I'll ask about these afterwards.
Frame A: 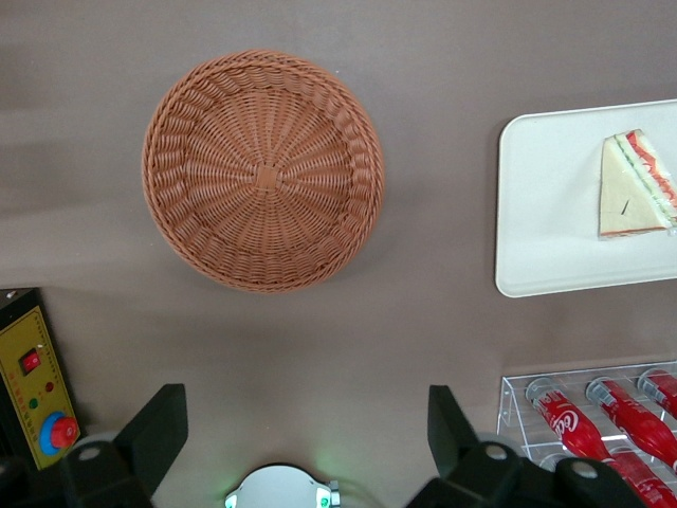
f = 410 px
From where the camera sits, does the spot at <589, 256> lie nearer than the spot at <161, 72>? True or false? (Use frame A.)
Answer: False
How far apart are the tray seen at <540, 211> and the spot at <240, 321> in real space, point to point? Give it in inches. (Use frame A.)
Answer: Around 18.5 inches
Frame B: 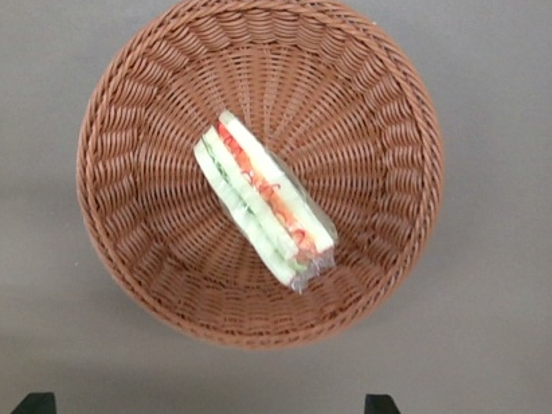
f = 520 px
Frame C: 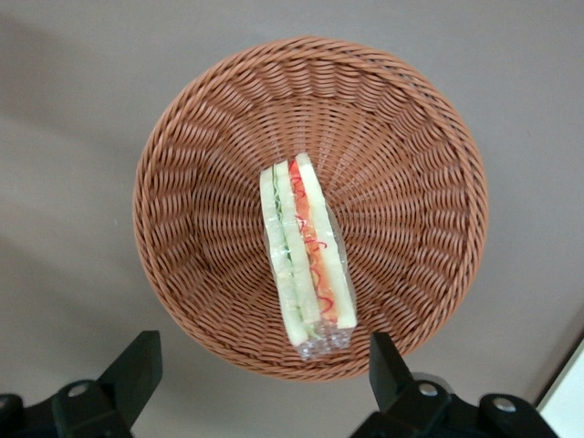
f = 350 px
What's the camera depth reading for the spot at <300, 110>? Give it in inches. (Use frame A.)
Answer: Around 20.1 inches
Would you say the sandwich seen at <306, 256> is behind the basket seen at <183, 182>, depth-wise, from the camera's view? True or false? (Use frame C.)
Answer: False
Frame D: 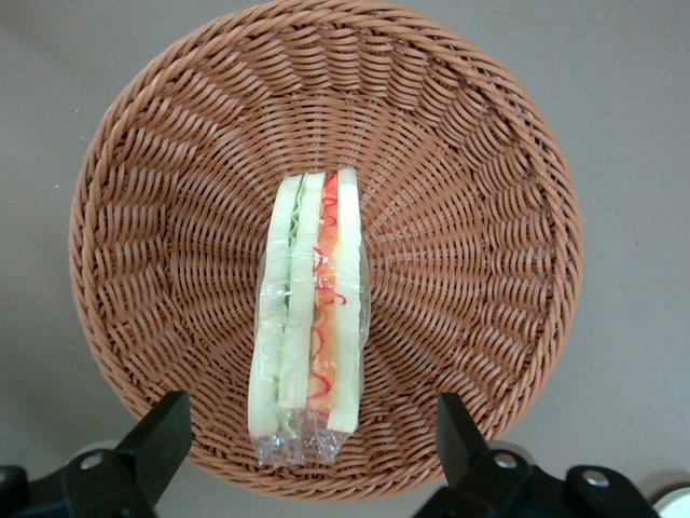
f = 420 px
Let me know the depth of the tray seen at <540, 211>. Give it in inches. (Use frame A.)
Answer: Around 23.3 inches
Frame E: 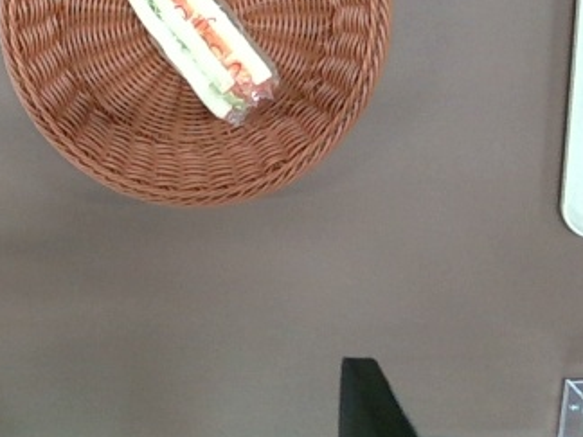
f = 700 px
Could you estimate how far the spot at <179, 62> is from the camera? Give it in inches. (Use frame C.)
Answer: Around 12.5 inches
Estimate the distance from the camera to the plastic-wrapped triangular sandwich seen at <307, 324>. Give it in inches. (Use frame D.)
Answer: Around 7.6 inches
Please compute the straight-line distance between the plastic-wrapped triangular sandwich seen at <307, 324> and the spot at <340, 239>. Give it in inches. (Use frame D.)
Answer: Around 1.9 inches
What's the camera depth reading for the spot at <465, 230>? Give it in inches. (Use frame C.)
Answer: Around 11.3 inches
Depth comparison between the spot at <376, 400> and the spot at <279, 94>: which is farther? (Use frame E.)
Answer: The spot at <279, 94>
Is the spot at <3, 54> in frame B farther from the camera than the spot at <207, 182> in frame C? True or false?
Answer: True
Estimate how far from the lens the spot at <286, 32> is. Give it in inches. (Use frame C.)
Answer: Around 12.1 inches
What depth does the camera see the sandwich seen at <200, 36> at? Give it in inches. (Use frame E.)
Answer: Around 18.5 inches
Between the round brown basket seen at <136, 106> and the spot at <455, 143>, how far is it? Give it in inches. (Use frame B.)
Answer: Around 11.1 inches
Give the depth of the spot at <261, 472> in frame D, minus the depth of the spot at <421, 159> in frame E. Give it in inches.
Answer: -14.4 inches
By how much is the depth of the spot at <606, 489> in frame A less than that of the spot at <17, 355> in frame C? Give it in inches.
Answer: 12.4 inches
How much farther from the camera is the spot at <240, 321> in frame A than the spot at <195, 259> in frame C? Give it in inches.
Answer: 11.0 inches
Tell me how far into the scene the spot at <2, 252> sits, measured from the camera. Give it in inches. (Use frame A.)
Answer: Around 22.3 inches
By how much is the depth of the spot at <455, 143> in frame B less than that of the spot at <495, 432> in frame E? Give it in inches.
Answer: 10.8 inches
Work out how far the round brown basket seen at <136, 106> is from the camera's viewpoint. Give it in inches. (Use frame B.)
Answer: Around 16.9 inches
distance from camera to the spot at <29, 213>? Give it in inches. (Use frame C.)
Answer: Around 14.2 inches
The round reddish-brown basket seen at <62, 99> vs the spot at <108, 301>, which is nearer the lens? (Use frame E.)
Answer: The round reddish-brown basket seen at <62, 99>
